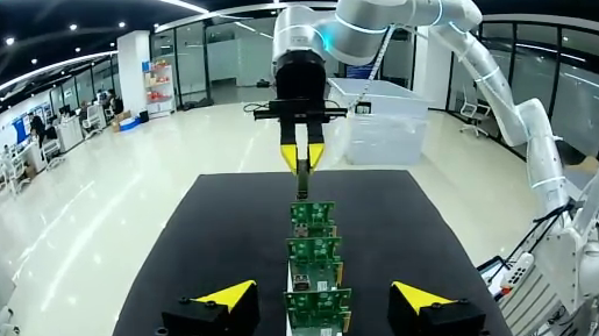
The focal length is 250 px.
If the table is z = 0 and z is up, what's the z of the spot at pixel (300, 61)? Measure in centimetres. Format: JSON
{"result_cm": 34}
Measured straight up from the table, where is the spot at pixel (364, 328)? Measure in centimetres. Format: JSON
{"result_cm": 0}
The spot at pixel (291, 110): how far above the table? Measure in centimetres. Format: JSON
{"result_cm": 27}
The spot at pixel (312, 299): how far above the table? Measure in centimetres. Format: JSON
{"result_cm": 14}
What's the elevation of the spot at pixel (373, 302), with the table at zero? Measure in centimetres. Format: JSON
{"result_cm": 0}
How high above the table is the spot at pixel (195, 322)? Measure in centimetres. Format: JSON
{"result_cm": 28}
